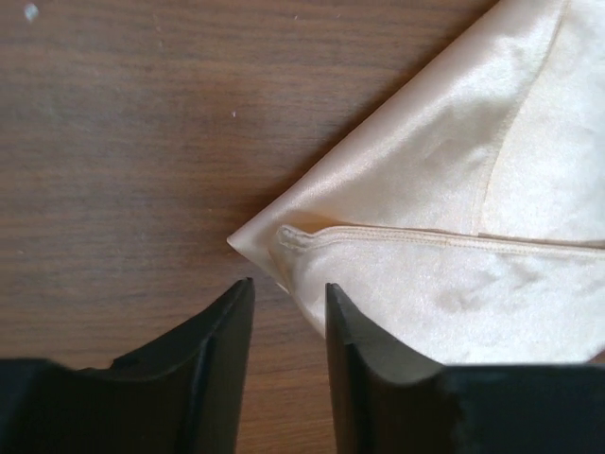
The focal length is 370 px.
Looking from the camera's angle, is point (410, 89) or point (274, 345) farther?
point (274, 345)

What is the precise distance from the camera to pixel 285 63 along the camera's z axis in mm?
173

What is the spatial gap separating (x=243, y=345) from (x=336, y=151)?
0.312 feet

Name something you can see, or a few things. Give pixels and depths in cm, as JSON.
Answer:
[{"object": "napkin", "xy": [444, 189], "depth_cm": 20.5}]

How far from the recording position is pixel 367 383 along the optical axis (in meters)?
0.058

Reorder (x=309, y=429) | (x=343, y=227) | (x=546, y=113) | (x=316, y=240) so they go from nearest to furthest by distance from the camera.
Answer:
(x=316, y=240) → (x=343, y=227) → (x=546, y=113) → (x=309, y=429)

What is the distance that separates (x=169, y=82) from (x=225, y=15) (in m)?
0.039

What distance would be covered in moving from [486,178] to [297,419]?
0.612ft

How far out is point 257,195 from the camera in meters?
0.187

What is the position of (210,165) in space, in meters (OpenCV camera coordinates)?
(-0.048, -0.032, 0.179)

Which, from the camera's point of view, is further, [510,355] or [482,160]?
[510,355]

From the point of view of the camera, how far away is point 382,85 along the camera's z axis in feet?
0.605

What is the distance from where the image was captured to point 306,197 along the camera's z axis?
0.168m

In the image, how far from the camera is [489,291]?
0.765ft

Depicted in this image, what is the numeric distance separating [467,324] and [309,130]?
0.160 metres

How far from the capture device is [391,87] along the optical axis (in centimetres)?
18.6

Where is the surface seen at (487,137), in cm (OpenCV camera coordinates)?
(9.5, -4.9, 19.5)

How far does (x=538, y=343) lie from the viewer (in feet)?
0.838
